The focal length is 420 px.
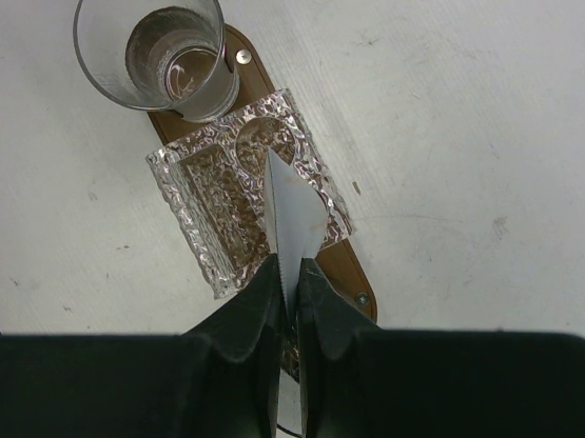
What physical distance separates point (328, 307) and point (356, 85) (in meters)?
0.295

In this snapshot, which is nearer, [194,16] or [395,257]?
[194,16]

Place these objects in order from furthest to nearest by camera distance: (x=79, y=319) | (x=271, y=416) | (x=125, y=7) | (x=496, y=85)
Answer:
(x=79, y=319), (x=496, y=85), (x=125, y=7), (x=271, y=416)

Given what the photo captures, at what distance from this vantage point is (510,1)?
13.49 inches

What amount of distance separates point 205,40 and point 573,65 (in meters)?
0.307

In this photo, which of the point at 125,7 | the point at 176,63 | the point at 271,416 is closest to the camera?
the point at 271,416

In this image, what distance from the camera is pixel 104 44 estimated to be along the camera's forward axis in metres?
0.245

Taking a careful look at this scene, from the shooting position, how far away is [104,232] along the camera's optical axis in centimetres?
36.9

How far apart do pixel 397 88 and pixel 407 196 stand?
0.303 feet

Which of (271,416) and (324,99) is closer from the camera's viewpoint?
(271,416)

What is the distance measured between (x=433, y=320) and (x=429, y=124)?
0.172m

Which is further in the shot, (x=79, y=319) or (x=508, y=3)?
(x=79, y=319)

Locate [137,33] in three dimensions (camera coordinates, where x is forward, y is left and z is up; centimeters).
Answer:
(26.7, 10.0, 12.1)

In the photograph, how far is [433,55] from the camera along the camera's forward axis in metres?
0.348

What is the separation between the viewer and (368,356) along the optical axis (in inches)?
1.33

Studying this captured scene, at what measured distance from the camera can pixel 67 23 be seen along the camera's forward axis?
35.7 cm

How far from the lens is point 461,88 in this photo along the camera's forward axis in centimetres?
35.0

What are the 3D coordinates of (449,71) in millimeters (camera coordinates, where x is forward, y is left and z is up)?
(349, -134, 127)

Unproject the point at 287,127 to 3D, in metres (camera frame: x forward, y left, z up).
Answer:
(0.255, 0.003, 0.056)

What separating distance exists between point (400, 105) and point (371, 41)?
6.0 cm

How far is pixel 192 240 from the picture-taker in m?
0.258

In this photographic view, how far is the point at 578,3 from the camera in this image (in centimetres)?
34.1

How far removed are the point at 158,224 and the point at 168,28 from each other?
163mm
